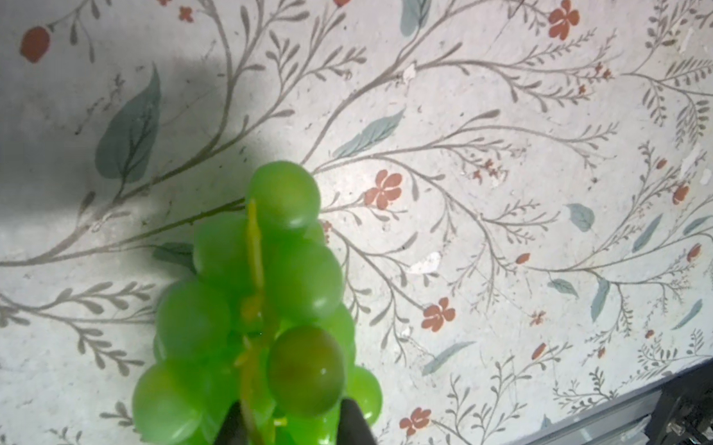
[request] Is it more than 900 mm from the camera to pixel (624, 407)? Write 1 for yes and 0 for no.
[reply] 0
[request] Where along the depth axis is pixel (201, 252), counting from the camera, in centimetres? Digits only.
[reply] 9.8
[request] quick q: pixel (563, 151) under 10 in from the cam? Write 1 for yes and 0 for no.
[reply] 1
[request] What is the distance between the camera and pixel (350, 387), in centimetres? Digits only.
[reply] 13.3
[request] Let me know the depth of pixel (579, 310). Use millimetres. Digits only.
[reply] 266
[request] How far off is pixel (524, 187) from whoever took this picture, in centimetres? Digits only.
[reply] 19.8
